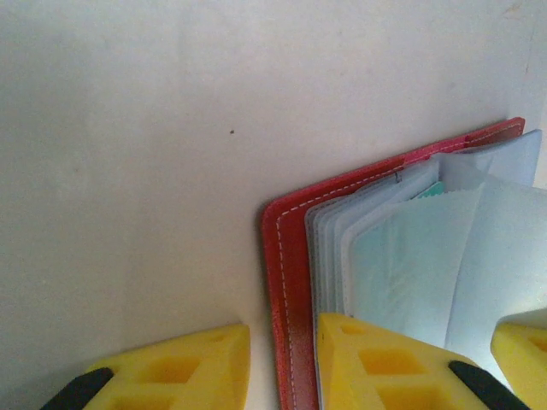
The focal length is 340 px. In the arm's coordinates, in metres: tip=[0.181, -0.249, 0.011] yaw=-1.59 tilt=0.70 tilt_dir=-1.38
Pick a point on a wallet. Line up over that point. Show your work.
Wallet: pixel (426, 196)
Going straight down, the gripper lands at: (279, 329)
Error right in the picture ~ 0.052 m
Error up in the picture ~ 0.031 m
Picture right, in the arm's axes = (cos(yaw), sin(yaw)) = (cos(-1.59), sin(-1.59)) = (-0.019, -1.000)
Picture up, in the arm's axes = (-sin(yaw), cos(yaw)) = (1.000, -0.019)
Move = error right * picture right + error up * picture up = 0.052 * (-0.019, -1.000) + 0.031 * (1.000, -0.019) = (0.030, -0.053) m
New position = tip + move = (0.181, -0.249) + (0.030, -0.053) = (0.211, -0.302) m
Length of the move = sqrt(0.030**2 + (-0.053)**2) = 0.061 m
Lined up to begin with (within 0.02 m)? 0.061 >= 0.02, so no
